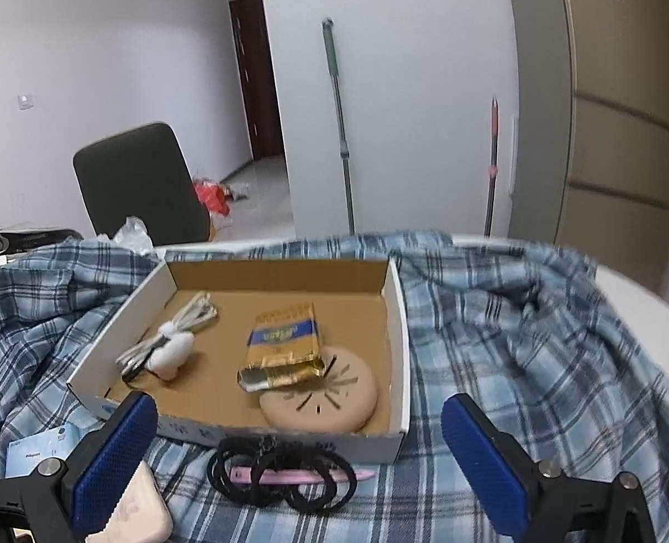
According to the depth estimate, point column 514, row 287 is two hundred ninety-three millimetres from the camera.
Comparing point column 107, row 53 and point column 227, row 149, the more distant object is point column 227, row 149.
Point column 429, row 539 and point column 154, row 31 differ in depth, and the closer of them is point column 429, row 539.
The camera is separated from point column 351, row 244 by four hundred thirty-one millimetres.
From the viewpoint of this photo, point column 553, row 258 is three hundred one millimetres away.
